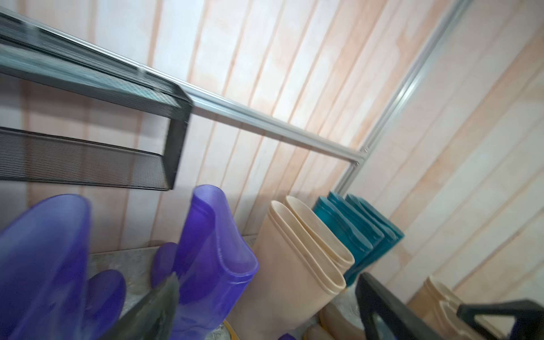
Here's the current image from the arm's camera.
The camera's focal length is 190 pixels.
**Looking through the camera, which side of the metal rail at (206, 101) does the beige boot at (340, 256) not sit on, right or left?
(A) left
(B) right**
A

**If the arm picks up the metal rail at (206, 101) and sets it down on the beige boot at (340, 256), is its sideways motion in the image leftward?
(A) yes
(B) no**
B

